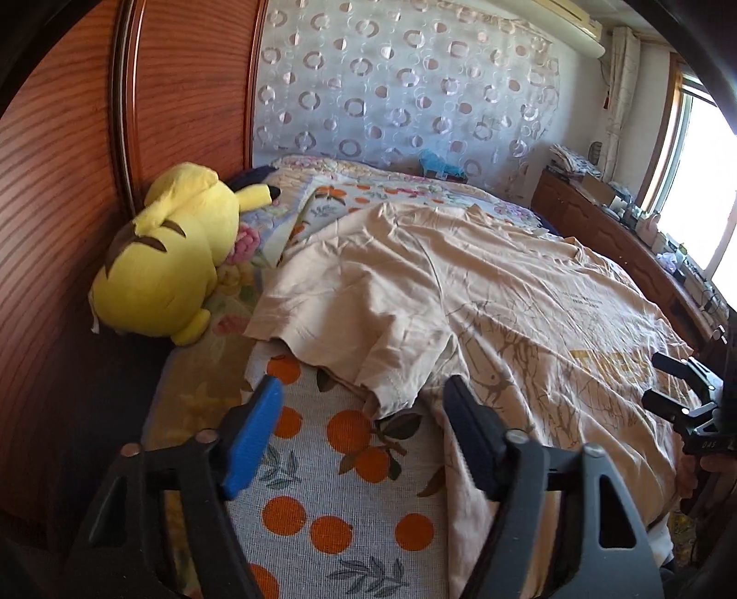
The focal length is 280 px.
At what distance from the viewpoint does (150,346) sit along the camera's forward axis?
39.9cm

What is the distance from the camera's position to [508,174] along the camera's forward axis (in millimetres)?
1802

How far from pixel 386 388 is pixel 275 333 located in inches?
3.06

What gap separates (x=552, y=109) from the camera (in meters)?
1.385

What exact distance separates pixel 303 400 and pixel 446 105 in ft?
6.909

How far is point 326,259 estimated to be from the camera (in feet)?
0.808

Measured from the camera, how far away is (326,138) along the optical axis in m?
1.730

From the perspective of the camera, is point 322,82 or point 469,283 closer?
point 469,283

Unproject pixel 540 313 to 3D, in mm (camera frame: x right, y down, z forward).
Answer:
(177, 3, 244)

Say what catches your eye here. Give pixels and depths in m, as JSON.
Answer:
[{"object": "bed", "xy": [323, 461], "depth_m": 0.130}, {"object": "yellow plush toy", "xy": [171, 258], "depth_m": 0.360}, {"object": "sleeve", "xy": [369, 350], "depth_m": 0.182}]

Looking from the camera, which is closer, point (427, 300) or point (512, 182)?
point (427, 300)

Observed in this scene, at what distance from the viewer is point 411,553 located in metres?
0.099

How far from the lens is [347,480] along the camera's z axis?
0.410 ft

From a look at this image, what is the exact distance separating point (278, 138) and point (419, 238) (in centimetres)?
196.0

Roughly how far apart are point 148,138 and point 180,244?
353 mm

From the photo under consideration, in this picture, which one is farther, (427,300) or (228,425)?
(427,300)

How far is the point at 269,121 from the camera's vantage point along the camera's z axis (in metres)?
1.629

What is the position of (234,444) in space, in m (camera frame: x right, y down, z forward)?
(-0.037, 0.039, 0.070)
